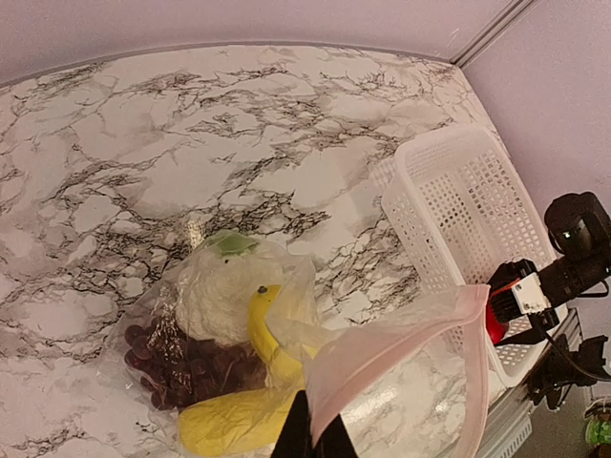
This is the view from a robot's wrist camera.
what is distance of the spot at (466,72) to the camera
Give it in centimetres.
74.3 centimetres
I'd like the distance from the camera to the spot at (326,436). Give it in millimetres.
66 millimetres
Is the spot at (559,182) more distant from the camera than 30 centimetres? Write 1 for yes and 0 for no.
1
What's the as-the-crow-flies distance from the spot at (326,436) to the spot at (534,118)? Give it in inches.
33.2 inches
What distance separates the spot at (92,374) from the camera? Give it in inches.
10.2 inches
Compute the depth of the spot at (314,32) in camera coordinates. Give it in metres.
0.517 metres
